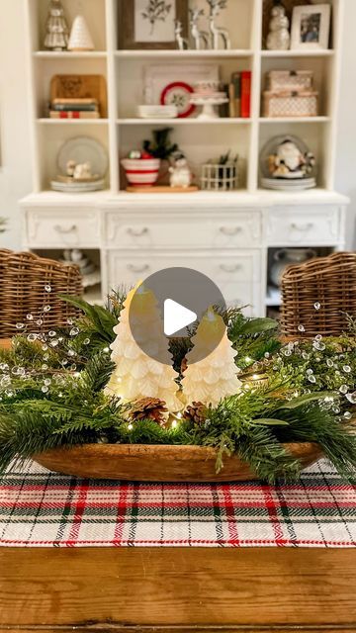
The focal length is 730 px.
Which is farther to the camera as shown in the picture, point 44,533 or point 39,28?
point 39,28

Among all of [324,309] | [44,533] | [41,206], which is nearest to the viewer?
[44,533]

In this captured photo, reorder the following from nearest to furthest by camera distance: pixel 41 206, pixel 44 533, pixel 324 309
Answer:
pixel 44 533 < pixel 324 309 < pixel 41 206

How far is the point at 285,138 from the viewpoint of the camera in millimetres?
3676

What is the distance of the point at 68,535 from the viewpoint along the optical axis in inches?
39.8

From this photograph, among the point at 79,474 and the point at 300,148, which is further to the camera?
the point at 300,148

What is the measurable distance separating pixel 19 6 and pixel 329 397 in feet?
10.0

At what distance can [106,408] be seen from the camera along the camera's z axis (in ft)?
3.71

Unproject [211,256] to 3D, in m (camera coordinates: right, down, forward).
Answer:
(0.15, -0.28, 3.34)

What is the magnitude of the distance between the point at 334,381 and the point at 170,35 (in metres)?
2.76

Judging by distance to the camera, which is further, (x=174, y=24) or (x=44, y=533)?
(x=174, y=24)

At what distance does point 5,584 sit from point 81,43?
2.98 m

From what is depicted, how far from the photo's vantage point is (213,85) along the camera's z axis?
11.6 ft

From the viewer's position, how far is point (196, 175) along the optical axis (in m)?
3.75

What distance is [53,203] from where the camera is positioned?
10.9 ft

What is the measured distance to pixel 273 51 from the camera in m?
3.37

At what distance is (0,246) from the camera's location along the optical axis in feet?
12.4

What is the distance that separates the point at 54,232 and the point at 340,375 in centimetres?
235

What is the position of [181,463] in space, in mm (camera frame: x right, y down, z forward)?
(5, 219, 1080)

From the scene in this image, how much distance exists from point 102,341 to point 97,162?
2.49m

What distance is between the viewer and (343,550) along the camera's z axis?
3.24ft

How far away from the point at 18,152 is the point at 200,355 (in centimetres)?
280

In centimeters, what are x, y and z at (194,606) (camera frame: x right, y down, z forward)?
(2, 35, 87)
